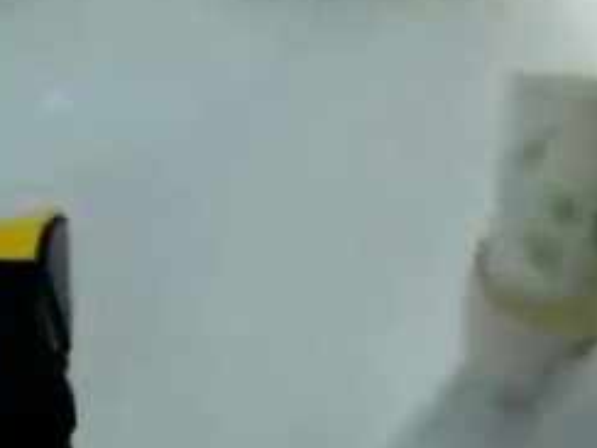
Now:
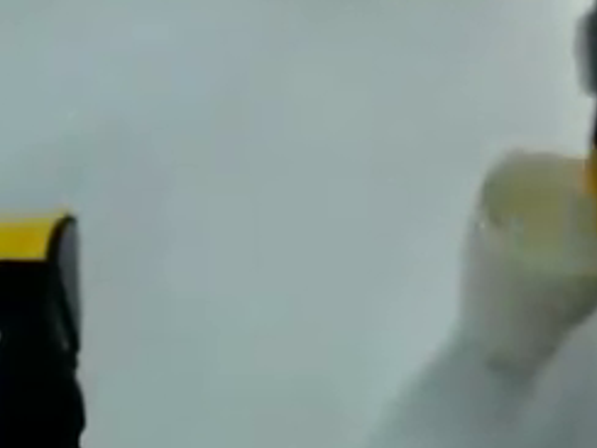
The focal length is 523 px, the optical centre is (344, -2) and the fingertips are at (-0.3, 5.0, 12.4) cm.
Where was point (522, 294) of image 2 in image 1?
[528, 326]
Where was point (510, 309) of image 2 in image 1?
[516, 342]
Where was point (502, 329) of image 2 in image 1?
[508, 363]
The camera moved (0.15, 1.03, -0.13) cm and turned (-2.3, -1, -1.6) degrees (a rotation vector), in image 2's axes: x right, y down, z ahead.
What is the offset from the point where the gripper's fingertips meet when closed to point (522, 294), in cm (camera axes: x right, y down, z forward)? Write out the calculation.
Same point in image 1: (528, 326)
Lens distortion: too large to triangulate
Depth ≈ 17.4 cm
Right of the camera ≈ 7.0 cm
Down from the camera ≈ 11.7 cm
From the fingertips = (right, down, depth) - fingertips = (7.0, 11.7, 17.4) - (-0.3, 5.0, 12.4) = (7.3, 6.7, 5.0) cm
Between the fingers? no
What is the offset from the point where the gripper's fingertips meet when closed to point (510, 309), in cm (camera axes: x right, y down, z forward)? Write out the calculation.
Same point in image 1: (516, 342)
Lens distortion: too large to triangulate
Depth ≈ 18.1 cm
Right of the camera ≈ 6.9 cm
Down from the camera ≈ 12.9 cm
From the fingertips = (right, down, depth) - fingertips = (6.9, 12.9, 18.1) - (-0.3, 5.0, 12.4) = (7.2, 7.9, 5.7) cm
Between the fingers? no
